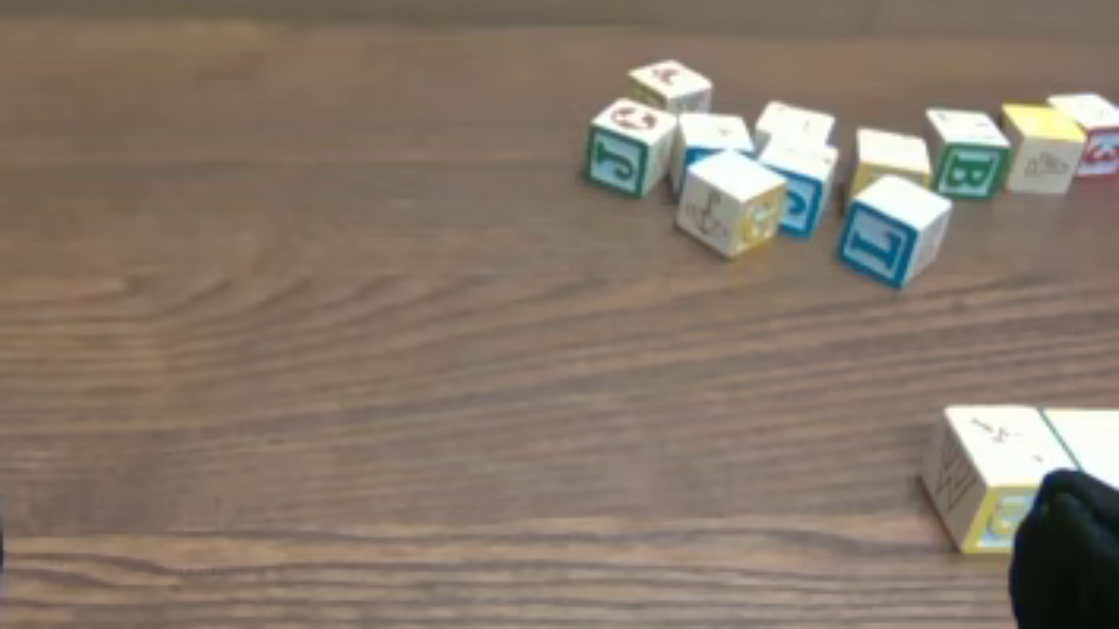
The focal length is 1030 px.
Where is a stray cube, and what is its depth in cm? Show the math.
Location: (990, 456)
Edges: (946, 524), (1028, 408)
Apparent size = sqrt((1028 - 946)^2 + (524 - 408)^2) = 142 px
Real size ≈ 4.3 cm
Depth = focal length * real size / apparent size = 1030 * 4.3 / 142 = 31.2 cm
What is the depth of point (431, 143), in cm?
49.3
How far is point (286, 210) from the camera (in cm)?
43.7
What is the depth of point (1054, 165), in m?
0.472
